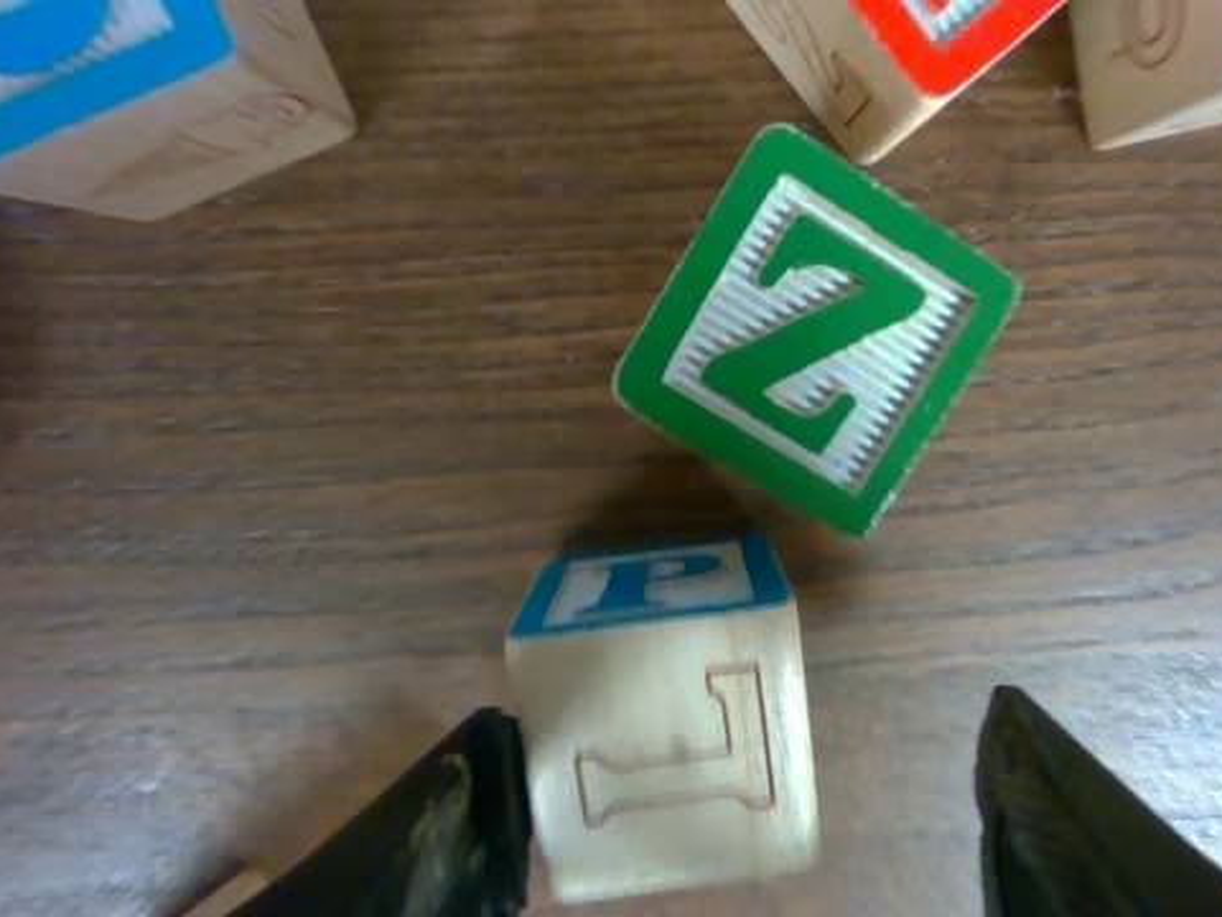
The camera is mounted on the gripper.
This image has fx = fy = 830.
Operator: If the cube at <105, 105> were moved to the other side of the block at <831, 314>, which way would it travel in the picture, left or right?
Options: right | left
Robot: right
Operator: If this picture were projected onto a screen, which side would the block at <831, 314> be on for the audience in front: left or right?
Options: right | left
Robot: right
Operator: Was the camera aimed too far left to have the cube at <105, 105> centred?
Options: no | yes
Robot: no
